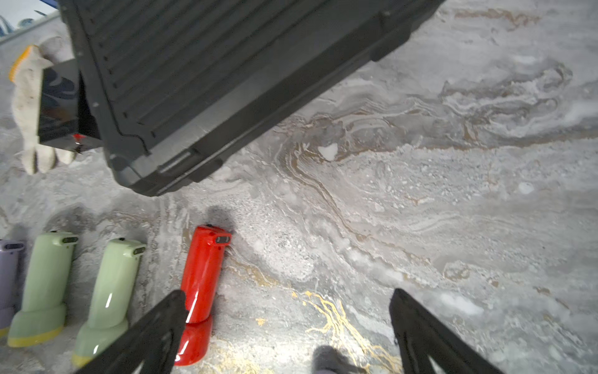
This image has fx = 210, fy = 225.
How far left or right of the fingertips is the red flashlight at (202,285)?
(A) right 9 cm
(B) left 9 cm
B
Distance of the red flashlight at (202,285) from the lens?
(A) 5 cm
(B) 42 cm
(C) 21 cm
(D) 11 cm
C
